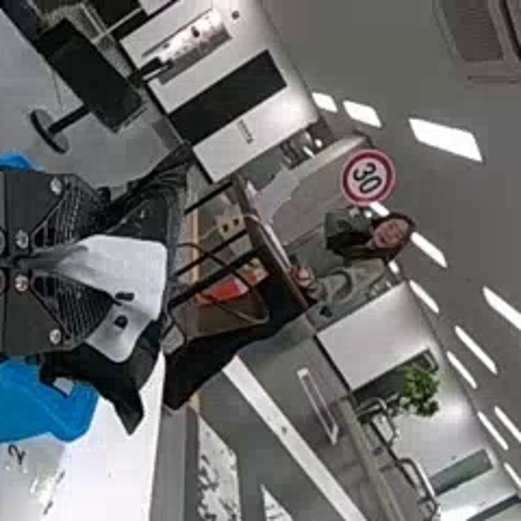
**Question:** Is a finger opening of 10 inches too small for the round red-rimmed sign?
**Answer:** yes

**Question:** Is the green plant too wide to grasp if the fingers open to 9 inches?
**Answer:** yes

**Question:** On screen, relative to the green plant, is the round red-rimmed sign up or down?
**Answer:** up

**Question:** If a person carried the green plant to the round red-rimmed sign, would they be moving it farther from the camera or closer to the camera?
**Answer:** closer

**Question:** With the wrist camera held in place, toward which side should the round red-rimmed sign be moved to centre it horizontally in the image?
**Answer:** left

